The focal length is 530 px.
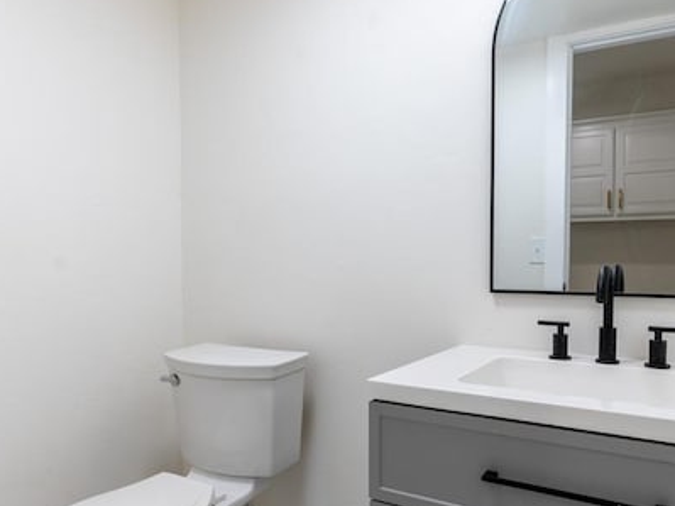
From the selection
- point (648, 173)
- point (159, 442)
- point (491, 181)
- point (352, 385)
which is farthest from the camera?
point (159, 442)

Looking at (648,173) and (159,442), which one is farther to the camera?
(159,442)

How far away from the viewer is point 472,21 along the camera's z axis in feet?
4.80

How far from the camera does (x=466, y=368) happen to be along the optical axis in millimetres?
1166

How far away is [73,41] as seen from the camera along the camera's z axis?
1.87 m

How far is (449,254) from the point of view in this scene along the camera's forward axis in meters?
1.49

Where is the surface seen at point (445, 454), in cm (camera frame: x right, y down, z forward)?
(21, 38, 96)

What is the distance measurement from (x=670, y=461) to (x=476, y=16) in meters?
1.21

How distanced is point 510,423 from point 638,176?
2.36 ft

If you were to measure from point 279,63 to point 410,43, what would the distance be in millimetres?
498

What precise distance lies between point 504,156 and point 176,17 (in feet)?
4.73

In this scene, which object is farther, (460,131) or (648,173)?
(460,131)

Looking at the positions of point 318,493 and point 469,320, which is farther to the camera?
point 318,493

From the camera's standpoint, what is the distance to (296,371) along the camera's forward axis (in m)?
1.68

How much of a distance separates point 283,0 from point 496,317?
127cm

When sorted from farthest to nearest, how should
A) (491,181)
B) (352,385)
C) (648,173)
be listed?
(352,385), (491,181), (648,173)

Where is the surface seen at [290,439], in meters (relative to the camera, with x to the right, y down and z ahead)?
(-0.14, 0.59, 1.67)

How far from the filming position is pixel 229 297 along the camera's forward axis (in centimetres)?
200

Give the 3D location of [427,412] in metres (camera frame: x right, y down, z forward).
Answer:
(0.17, 0.31, 0.99)

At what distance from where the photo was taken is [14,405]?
169 cm

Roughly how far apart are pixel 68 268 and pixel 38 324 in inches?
7.6

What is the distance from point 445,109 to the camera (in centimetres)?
151

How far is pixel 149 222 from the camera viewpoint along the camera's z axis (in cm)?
206
